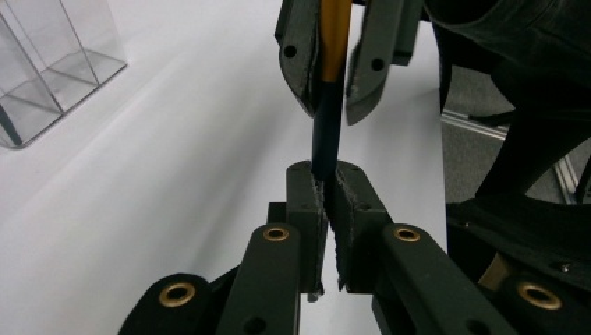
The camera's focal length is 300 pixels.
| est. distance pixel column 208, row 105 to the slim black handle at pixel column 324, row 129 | 21.6 centimeters |
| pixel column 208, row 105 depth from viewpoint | 27.6 centimeters |
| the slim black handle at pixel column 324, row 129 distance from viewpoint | 8.5 centimeters |
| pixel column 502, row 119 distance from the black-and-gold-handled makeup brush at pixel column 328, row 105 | 153.3 centimeters |
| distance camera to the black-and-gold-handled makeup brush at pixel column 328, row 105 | 8.2 centimeters |
